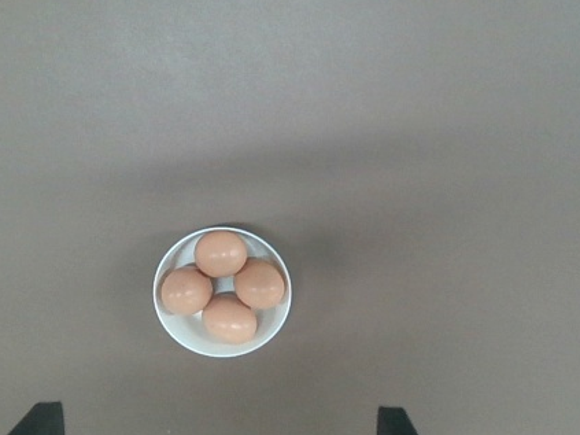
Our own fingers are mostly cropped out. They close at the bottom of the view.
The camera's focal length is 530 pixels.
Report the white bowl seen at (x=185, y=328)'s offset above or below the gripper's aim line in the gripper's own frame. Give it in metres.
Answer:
The up/down offset of the white bowl seen at (x=185, y=328) from the tool axis, in the tool frame, is 0.069 metres down.
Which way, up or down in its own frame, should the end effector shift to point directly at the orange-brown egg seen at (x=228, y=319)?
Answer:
In the tool frame, the vertical direction toward the orange-brown egg seen at (x=228, y=319) is down.
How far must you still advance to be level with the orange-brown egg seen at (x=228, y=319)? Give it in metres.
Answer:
Approximately 0.288 metres.
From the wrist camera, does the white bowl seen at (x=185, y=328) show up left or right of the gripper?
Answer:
Should be left.
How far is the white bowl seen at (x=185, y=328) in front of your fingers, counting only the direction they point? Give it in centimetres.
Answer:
Looks like 30.6 centimetres.
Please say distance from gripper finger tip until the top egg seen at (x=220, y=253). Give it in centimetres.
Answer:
About 29.2 centimetres from the top egg seen at (x=220, y=253).
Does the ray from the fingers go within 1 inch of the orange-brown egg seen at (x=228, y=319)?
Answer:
no
